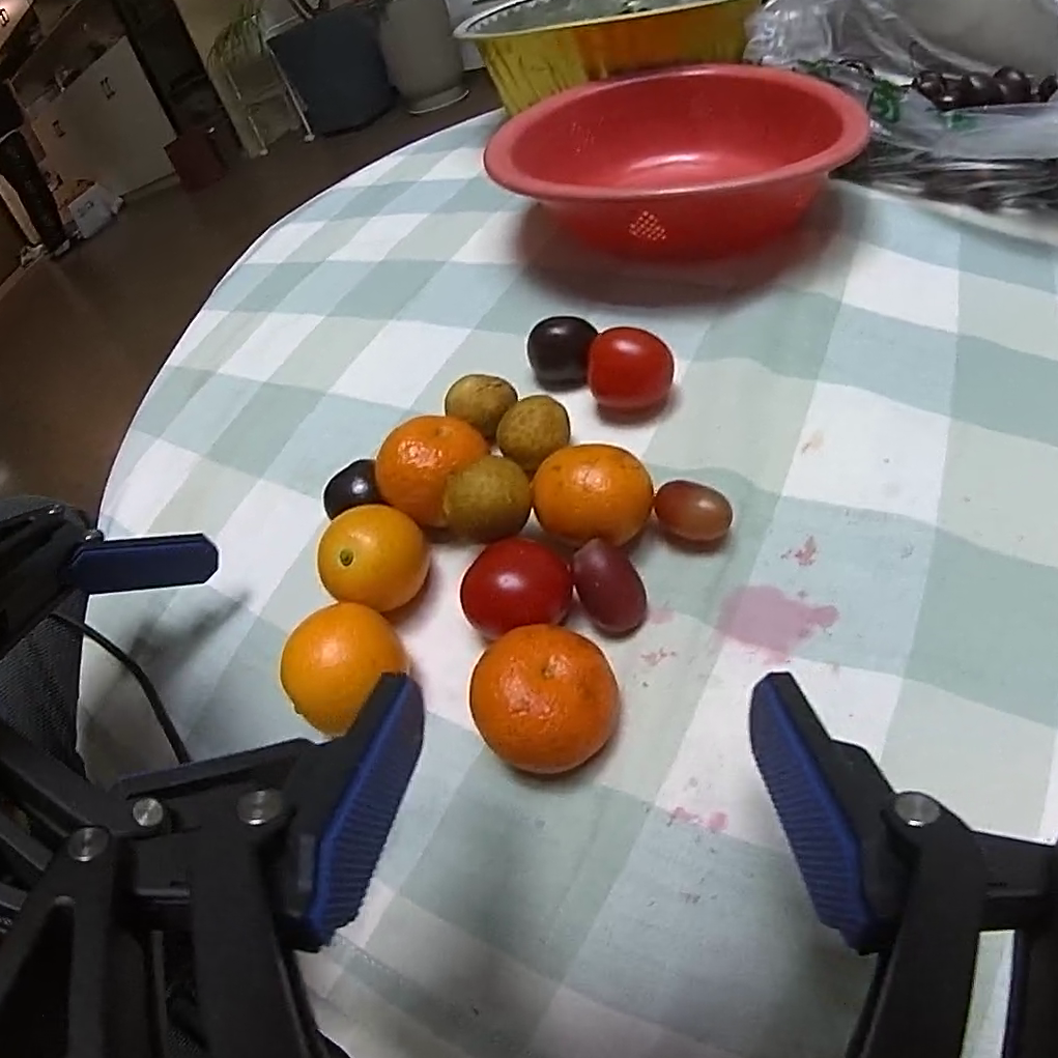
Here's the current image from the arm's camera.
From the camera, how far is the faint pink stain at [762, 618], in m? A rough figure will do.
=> 0.18 m
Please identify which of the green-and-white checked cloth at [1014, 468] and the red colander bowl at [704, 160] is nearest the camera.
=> the green-and-white checked cloth
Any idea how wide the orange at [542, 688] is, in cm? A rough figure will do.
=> 4 cm
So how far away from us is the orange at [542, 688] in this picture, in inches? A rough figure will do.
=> 6 in
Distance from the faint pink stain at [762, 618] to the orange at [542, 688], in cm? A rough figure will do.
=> 7 cm
